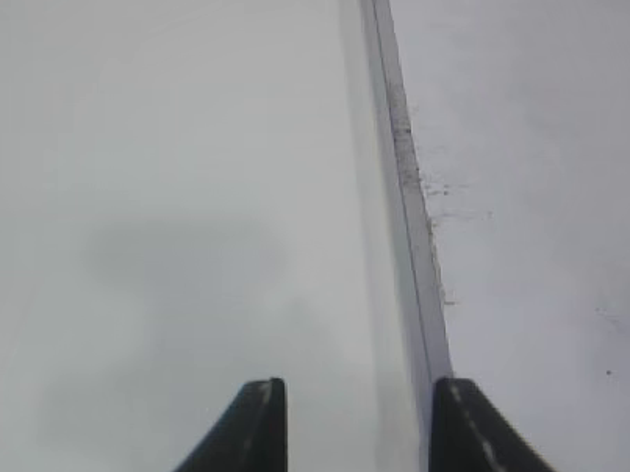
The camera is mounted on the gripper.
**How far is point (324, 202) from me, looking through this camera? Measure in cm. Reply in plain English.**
Roughly 40.1 cm from the viewpoint.

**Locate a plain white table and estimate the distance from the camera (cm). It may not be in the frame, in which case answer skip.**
(111, 164), 42.8 cm

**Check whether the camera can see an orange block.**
No.

